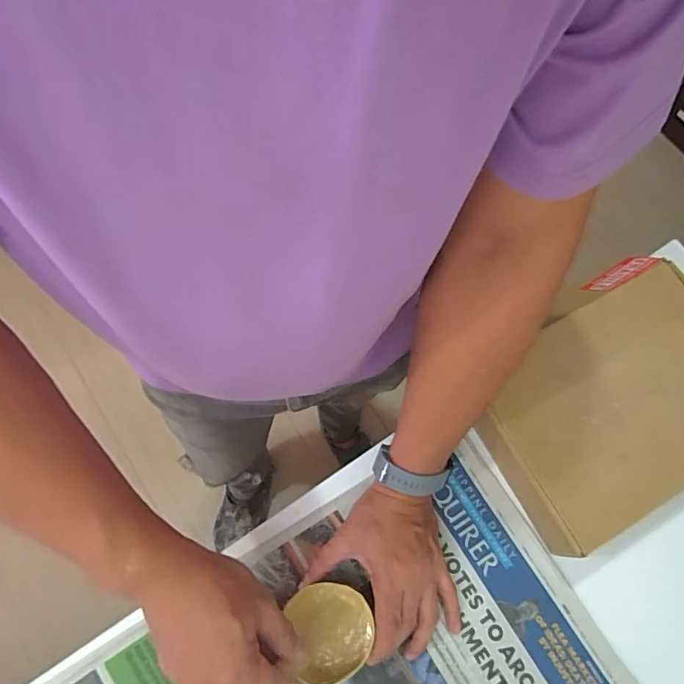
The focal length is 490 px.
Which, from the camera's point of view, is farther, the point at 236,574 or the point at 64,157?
the point at 236,574

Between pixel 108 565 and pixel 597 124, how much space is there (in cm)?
38.1

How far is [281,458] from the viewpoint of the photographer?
128.2 cm

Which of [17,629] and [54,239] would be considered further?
[17,629]

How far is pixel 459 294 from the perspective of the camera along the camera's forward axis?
1.139 ft

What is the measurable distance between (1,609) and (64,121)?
138.5cm

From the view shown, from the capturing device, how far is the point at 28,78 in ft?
0.597

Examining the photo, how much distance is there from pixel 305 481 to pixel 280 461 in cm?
8.4

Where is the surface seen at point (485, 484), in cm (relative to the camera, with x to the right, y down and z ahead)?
(15.3, 15.2, 48.1)

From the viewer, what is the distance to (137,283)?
0.260m

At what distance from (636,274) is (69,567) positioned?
4.446 ft

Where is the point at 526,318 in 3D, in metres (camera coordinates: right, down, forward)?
(0.131, -0.014, 0.330)

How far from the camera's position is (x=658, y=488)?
0.394 meters

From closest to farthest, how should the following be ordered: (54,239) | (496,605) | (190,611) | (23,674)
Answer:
(54,239), (190,611), (496,605), (23,674)

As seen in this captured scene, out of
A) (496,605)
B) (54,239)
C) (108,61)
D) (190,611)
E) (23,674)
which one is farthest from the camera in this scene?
(23,674)

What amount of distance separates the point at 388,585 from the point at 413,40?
382mm

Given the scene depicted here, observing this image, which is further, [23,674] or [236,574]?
[23,674]

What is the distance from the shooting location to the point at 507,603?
43.4 centimetres

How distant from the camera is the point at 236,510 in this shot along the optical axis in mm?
1144

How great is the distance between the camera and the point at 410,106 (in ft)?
0.656

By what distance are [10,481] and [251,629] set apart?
18.1 cm

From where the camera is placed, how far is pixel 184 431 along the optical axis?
688mm

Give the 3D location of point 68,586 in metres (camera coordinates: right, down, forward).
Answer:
(-0.650, 0.600, 1.186)
